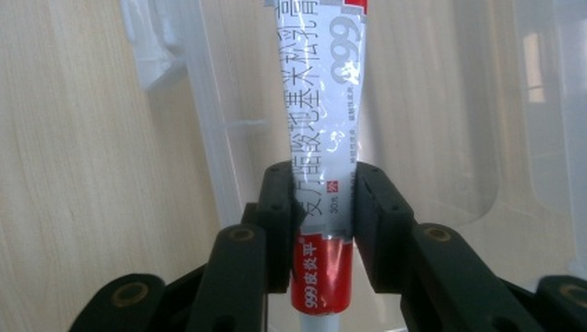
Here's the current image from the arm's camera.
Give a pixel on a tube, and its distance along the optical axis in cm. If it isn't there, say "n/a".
(323, 125), 8 centimetres
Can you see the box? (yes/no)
yes
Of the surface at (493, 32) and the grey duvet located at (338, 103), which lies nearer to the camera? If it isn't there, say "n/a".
n/a
